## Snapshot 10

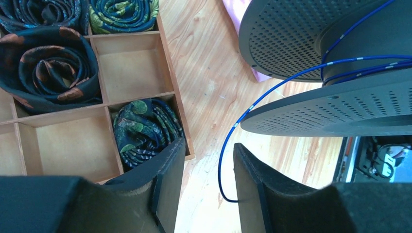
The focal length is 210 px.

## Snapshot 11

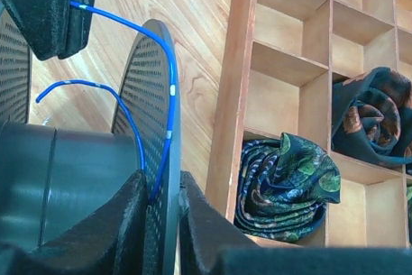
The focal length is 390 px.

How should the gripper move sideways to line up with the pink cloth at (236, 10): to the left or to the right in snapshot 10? right
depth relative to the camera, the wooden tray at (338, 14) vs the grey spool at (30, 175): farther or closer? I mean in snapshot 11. farther
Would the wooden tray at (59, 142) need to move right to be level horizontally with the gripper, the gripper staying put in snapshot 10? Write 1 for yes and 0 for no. 1
